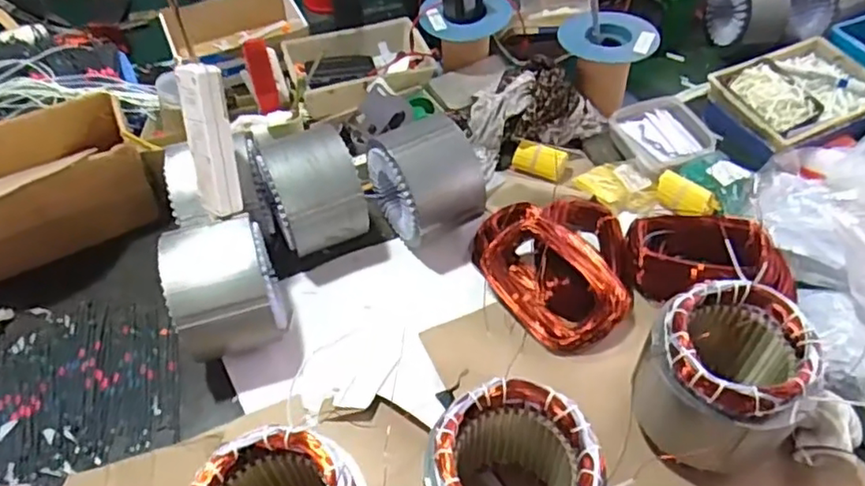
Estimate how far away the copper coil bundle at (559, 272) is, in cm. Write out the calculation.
Opposite edges: (473, 263), (628, 263)
Physical size ≈ 20.2 cm
Size in pixels = 628 - 473 = 155 px
Focal length ≈ 630 px
Distance = focal length × physical size / size in pixels = 630 × 20.2 / 155 = 82.1 cm
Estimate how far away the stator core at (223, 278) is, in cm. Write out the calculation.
Opposite edges: (205, 225), (241, 351)
Physical size ≈ 16.2 cm
Size in pixels = √((241 - 205)² + (351 - 225)²) = 131 px
Distance = focal length × physical size / size in pixels = 630 × 16.2 / 131 = 77.9 cm
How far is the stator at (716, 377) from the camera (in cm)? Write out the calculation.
Opposite edges: (727, 280), (727, 473)
Physical size ≈ 19.9 cm
Size in pixels = 473 - 280 = 193 px
Distance = focal length × physical size / size in pixels = 630 × 19.9 / 193 = 65.0 cm
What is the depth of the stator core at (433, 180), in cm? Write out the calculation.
Opposite edges: (402, 125), (454, 227)
Physical size ≈ 15.9 cm
Size in pixels = √((454 - 402)² + (227 - 125)²) = 114 px
Distance = focal length × physical size / size in pixels = 630 × 15.9 / 114 = 87.9 cm
